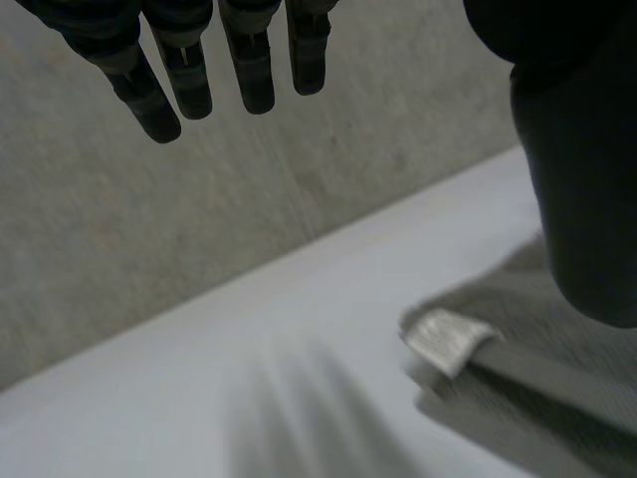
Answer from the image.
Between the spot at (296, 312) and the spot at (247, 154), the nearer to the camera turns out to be the spot at (296, 312).
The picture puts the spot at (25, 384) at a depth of 54.6 centimeters.
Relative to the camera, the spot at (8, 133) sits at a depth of 53.2 centimeters.
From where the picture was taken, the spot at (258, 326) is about 47.1 centimeters away.
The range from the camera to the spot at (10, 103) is 52.8 centimeters.
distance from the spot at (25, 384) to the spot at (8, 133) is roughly 35.1 centimeters
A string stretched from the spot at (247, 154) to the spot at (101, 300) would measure 32.3 centimeters.
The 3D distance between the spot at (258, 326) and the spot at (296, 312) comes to 4.8 centimeters.
